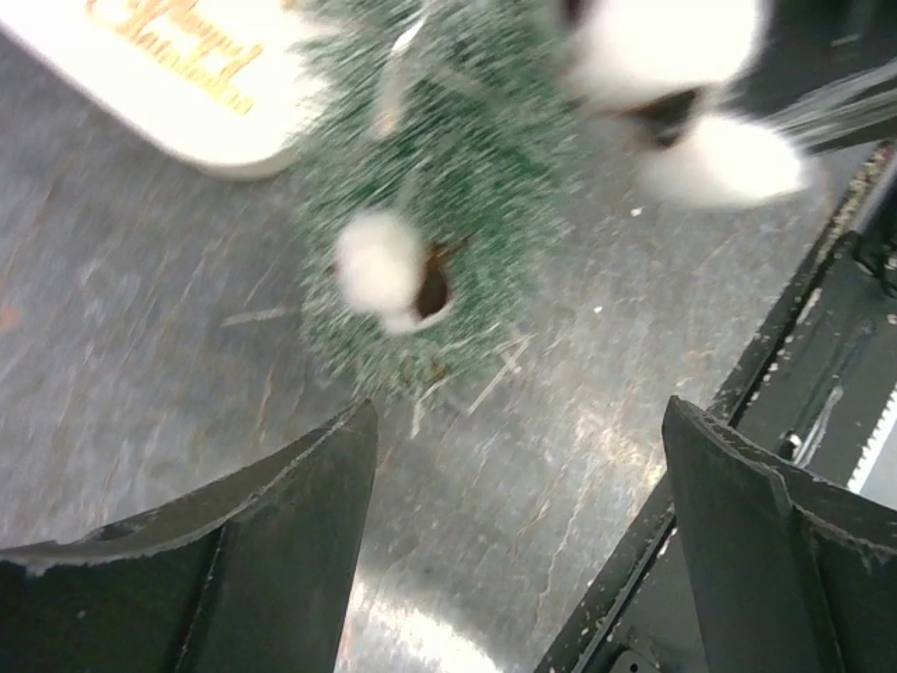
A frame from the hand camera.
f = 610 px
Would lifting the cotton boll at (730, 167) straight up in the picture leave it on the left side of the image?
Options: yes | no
no
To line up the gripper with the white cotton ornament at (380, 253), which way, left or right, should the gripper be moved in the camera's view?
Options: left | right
left
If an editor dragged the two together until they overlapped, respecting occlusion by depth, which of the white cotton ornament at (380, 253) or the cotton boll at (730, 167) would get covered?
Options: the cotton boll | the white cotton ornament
the white cotton ornament
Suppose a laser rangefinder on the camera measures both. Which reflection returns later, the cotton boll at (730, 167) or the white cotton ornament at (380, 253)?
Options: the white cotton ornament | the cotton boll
the white cotton ornament
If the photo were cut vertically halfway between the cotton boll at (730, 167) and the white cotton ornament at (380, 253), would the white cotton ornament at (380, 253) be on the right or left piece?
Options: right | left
left
